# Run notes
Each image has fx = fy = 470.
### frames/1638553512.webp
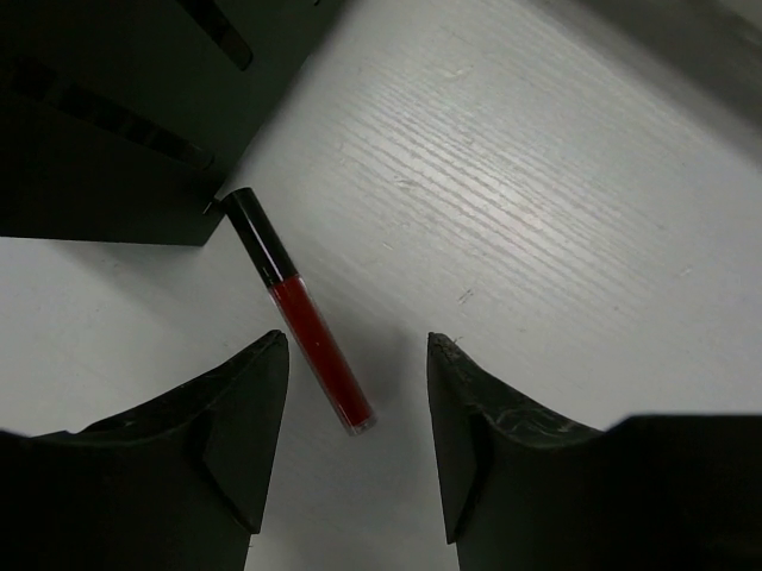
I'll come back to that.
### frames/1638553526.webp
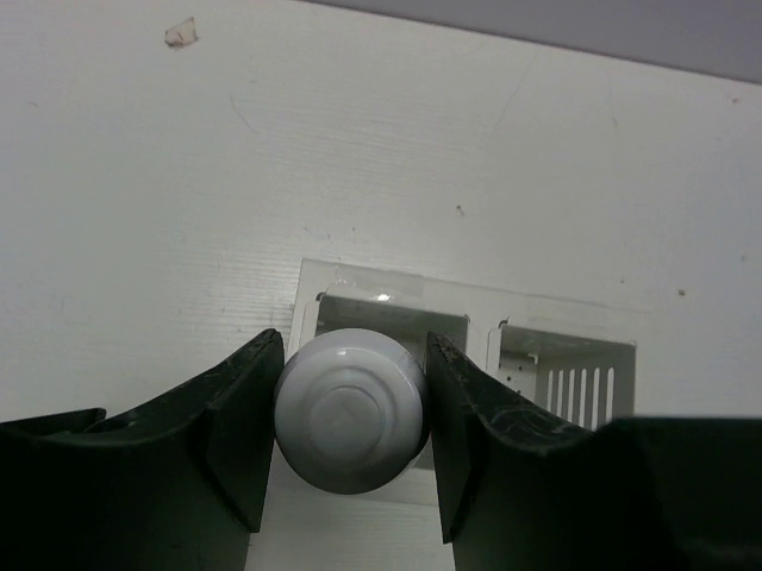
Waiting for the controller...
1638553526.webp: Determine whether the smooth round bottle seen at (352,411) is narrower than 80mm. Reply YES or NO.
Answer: YES
